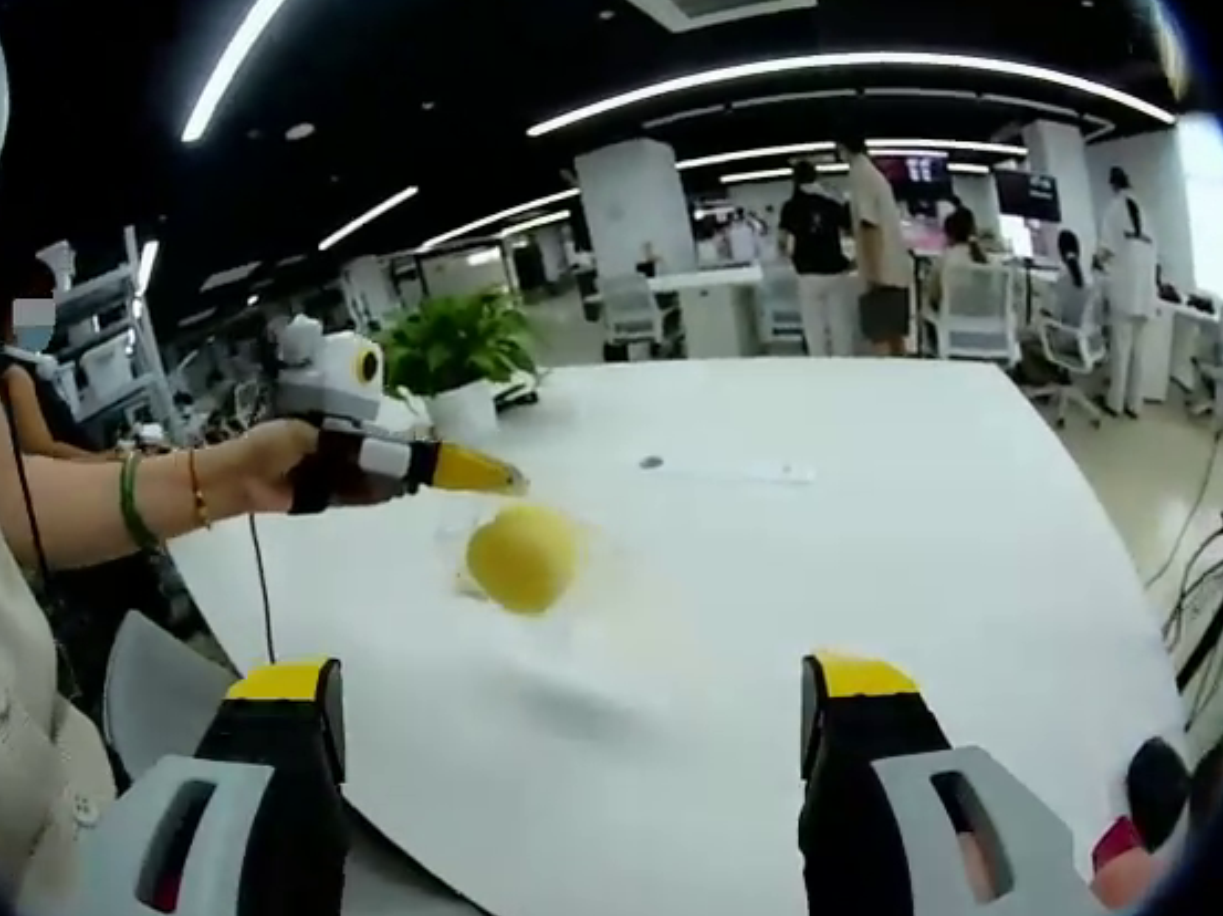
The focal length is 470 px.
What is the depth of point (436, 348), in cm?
87.8
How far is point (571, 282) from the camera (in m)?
5.74
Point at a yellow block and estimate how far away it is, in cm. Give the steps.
Position in the image: (520, 558)
Edge pixels: (474, 531), (573, 581)
Apparent size = √((573 - 474)² + (581 - 531)²) = 111 px
True size ≈ 7.5 cm
Distance = focal length × true size / apparent size = 470 × 7.5 / 111 = 31.8 cm
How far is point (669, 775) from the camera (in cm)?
26.9
